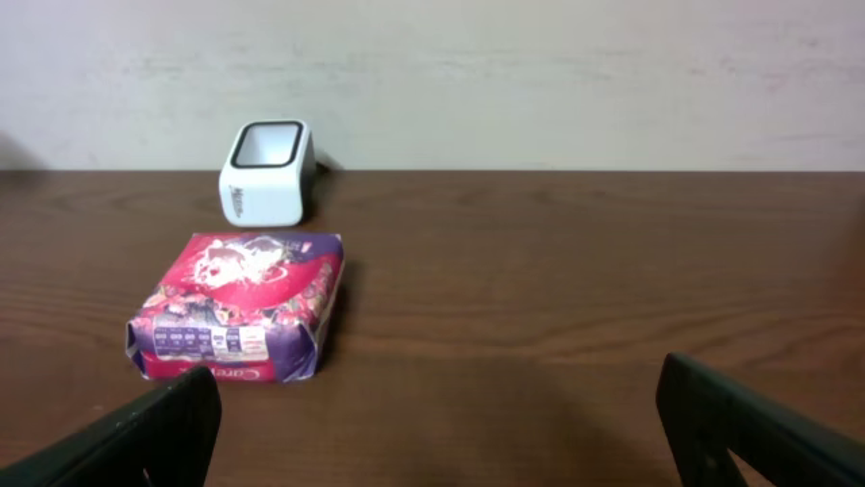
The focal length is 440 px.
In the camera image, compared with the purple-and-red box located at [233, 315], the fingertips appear lower.
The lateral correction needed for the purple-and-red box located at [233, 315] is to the left.
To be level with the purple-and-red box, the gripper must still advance 16.3 cm.
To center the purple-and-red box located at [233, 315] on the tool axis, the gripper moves 12.7 cm left and 8.9 cm down.
